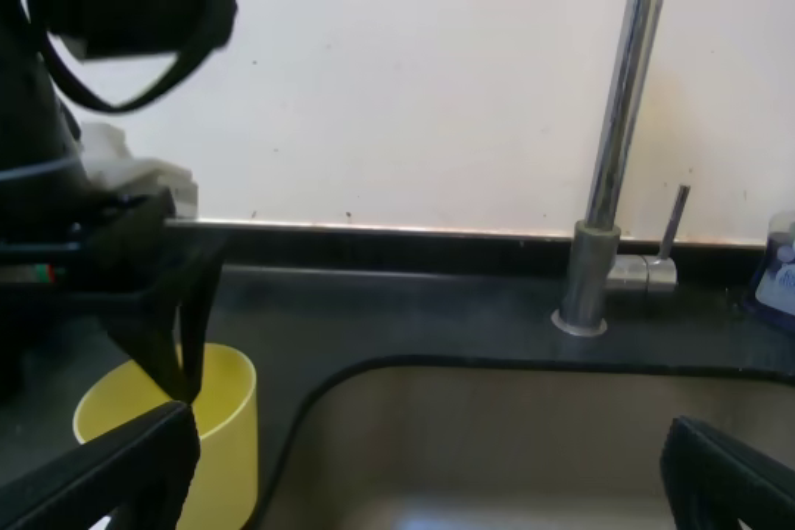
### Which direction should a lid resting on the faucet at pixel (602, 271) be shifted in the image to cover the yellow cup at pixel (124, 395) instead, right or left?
left

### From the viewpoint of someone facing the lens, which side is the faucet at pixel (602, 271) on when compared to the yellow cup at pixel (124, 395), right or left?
left

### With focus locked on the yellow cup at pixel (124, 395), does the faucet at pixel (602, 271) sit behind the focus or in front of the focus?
behind the focus

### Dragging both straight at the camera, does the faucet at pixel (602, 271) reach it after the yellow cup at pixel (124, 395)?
yes

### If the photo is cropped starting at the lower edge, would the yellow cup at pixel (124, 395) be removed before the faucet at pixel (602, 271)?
yes

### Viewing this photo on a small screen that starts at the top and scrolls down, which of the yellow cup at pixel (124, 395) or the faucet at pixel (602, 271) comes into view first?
the faucet

